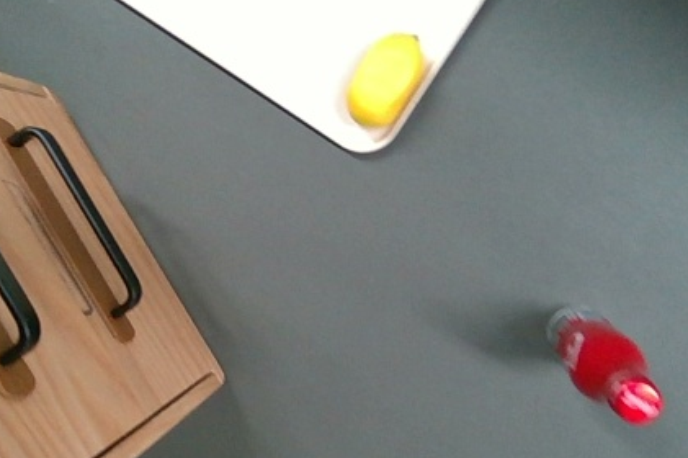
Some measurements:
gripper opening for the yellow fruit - 2.0 inches
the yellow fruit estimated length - 3.1 inches
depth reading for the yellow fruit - 20.1 inches
